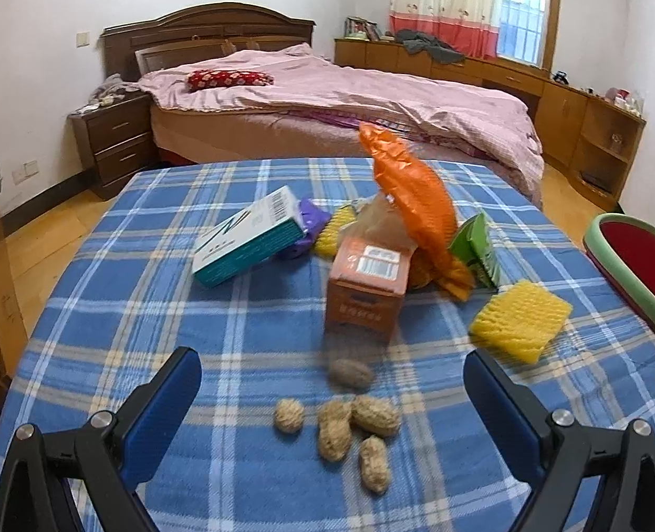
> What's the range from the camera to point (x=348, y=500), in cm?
About 12.5 cm from the camera.
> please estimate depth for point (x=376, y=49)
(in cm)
Around 286.4 cm.
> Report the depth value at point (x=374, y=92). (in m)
Point (x=374, y=92) sits about 1.295 m away.
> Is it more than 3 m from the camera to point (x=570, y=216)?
No
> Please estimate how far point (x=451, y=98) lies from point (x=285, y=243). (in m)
About 1.539 m apart.
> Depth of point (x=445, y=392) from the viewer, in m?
The camera is 0.174 m from point (x=445, y=392).
